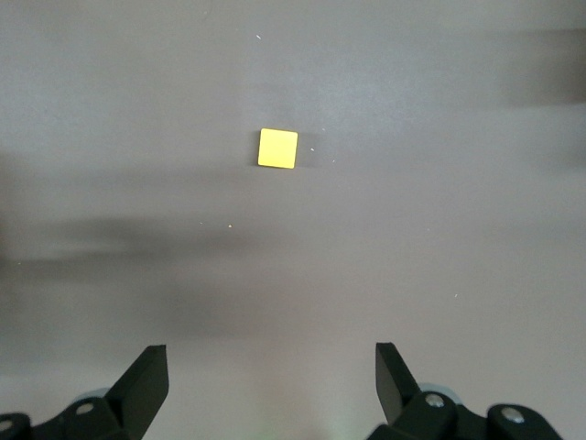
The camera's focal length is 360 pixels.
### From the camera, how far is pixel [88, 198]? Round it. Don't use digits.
twenty-one inches

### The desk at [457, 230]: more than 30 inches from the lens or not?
no

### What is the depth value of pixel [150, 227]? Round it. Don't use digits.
twenty-two inches

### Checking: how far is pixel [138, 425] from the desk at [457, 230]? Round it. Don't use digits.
twenty-one inches

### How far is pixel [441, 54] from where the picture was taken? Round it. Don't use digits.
twenty inches

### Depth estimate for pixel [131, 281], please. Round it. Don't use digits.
twenty-two inches

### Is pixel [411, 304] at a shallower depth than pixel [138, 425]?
no

